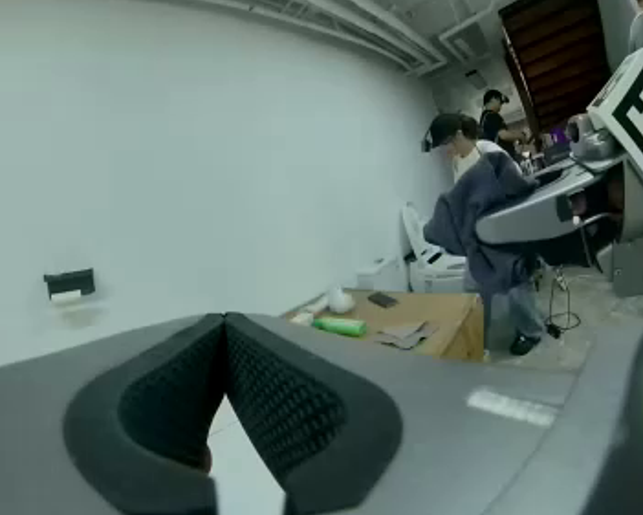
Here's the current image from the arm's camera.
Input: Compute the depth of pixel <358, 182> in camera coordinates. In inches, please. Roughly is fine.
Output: 80
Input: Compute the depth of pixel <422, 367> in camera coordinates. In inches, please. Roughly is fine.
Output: 3
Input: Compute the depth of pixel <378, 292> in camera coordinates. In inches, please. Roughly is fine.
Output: 64
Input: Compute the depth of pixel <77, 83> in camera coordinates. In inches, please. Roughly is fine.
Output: 25
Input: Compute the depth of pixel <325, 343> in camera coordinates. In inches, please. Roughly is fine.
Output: 4
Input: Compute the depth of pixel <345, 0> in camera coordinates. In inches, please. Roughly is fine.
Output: 62
